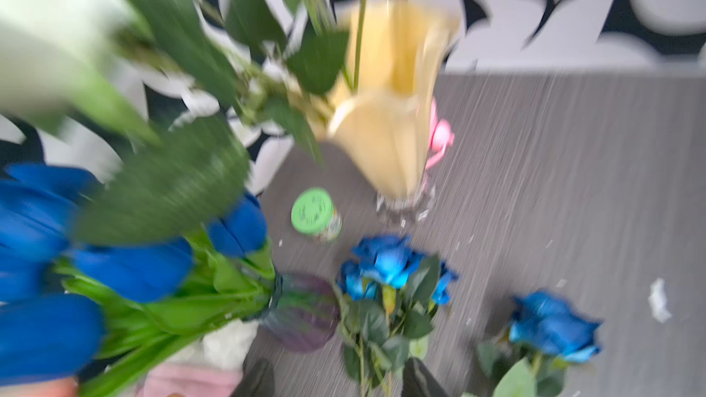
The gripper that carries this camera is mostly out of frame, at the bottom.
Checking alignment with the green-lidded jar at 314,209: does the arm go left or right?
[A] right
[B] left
[B] left
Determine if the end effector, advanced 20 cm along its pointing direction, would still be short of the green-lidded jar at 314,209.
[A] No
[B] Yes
[B] Yes
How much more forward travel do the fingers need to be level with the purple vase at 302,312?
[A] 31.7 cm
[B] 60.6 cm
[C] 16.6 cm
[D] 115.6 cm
[C] 16.6 cm
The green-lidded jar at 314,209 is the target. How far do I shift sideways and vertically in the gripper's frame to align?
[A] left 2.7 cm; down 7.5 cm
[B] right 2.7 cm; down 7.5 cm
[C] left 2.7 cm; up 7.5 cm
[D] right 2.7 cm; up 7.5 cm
[A] left 2.7 cm; down 7.5 cm
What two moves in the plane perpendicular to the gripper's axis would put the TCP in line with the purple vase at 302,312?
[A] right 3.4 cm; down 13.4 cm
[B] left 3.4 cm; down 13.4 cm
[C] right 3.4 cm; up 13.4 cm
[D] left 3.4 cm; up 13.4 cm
[B] left 3.4 cm; down 13.4 cm
